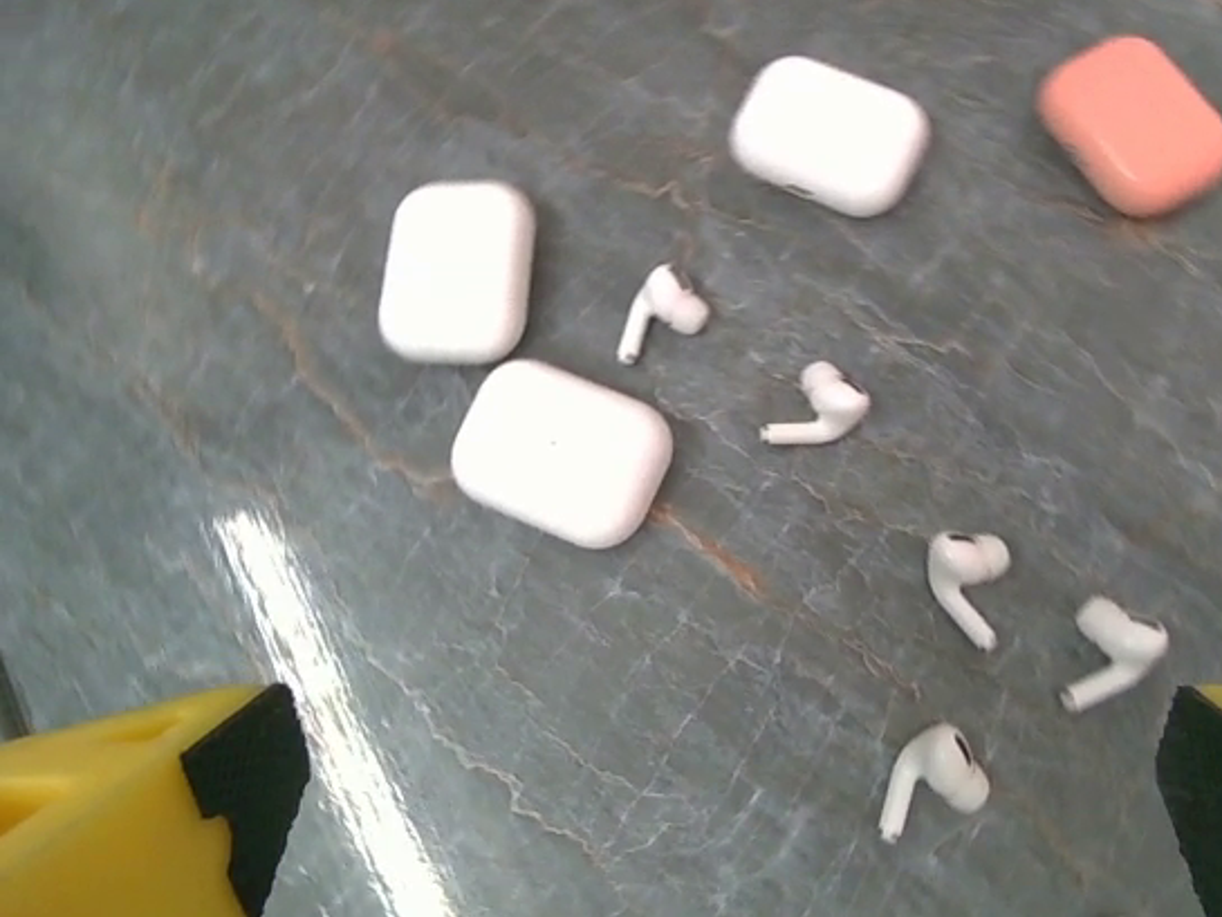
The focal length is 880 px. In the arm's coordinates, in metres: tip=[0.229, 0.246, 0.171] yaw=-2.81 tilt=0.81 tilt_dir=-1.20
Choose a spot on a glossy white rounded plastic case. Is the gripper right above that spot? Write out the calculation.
Glossy white rounded plastic case: pixel (561, 451)
Going straight down, the gripper lands at: (748, 723)
Gap right in the image ~ -0.051 m
Gap up in the image ~ 0.072 m
Image right, in the arm's axes = (cos(yaw), sin(yaw)) = (cos(-2.81), sin(-2.81)) = (-0.946, -0.326)
Image up, in the arm's axes = (-sin(yaw), cos(yaw)) = (0.326, -0.946)
Move = gap right * image right + gap up * image up = -0.051 * (-0.946, -0.326) + 0.072 * (0.326, -0.946) = (0.072, -0.051) m
New position = tip + move = (0.229, 0.246) + (0.072, -0.051) = (0.301, 0.195) m
Distance to move = sqrt(0.072**2 + (-0.051)**2) = 0.088 m
Lined up (within 0.02 m)? 0.088 >= 0.02, so no
